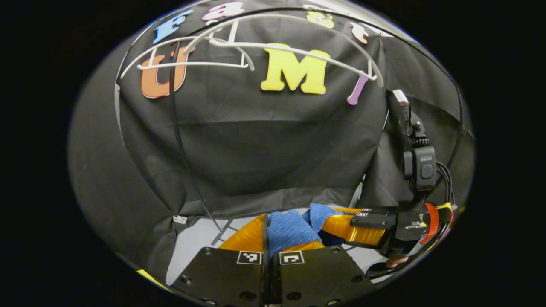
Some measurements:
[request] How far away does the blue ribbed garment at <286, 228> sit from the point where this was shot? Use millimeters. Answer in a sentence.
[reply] The blue ribbed garment at <286, 228> is at a depth of 102 mm.
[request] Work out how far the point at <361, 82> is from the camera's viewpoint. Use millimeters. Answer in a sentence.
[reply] Relative to the camera, the point at <361, 82> sits at a depth of 547 mm.
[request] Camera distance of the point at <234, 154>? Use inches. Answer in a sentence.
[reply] The distance between the lens and the point at <234, 154> is 26.0 in.
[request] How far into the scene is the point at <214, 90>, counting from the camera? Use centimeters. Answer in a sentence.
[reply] The point at <214, 90> is at a depth of 48.0 cm.
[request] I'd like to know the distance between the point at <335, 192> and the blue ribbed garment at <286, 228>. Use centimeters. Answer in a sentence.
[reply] Measured in 3D, the distance from the point at <335, 192> to the blue ribbed garment at <286, 228> is 110.9 cm.
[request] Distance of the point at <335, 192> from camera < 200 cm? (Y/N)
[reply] Y
